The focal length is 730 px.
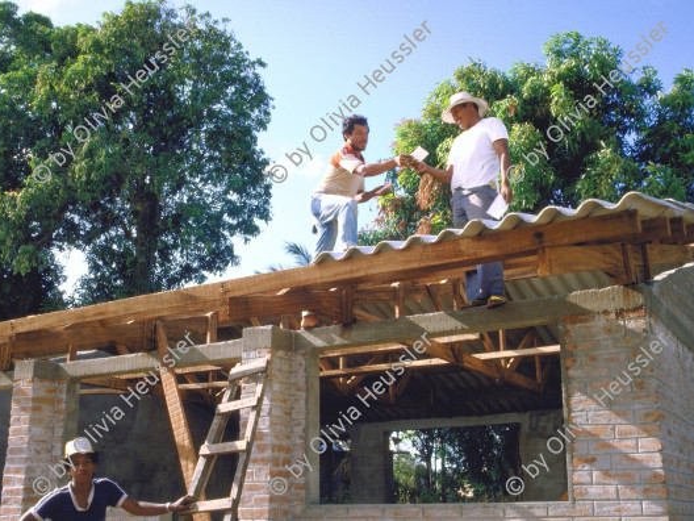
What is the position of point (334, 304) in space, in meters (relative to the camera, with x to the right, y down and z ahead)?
(-0.12, 0.41, 6.77)

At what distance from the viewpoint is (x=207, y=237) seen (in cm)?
2092

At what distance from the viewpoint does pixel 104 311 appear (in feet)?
25.2

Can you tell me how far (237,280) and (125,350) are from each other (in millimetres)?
2600

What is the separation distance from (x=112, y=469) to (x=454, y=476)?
9.86m

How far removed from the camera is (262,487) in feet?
20.5

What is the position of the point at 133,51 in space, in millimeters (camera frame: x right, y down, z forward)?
(-6206, -6054, 21171)

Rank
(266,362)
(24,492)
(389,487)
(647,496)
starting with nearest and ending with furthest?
(647,496) < (266,362) < (24,492) < (389,487)

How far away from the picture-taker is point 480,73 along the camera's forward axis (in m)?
19.6

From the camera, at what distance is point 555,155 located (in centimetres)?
1820

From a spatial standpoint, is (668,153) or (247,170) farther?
(247,170)

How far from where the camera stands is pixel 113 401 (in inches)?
515

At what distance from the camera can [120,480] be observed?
13.0m

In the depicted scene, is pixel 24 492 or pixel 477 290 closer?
pixel 477 290

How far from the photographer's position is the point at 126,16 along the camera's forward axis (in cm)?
2128

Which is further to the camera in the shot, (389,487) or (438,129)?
(438,129)

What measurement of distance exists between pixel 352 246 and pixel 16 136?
17863 millimetres

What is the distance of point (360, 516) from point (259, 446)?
1058 millimetres

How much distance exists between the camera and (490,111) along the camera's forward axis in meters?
18.6

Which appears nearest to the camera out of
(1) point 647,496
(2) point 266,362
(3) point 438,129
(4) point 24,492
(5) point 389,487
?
(1) point 647,496

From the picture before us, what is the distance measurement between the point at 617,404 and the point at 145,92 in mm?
18595

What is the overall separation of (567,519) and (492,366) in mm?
4759

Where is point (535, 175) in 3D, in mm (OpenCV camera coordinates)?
(4526, -2034, 17405)
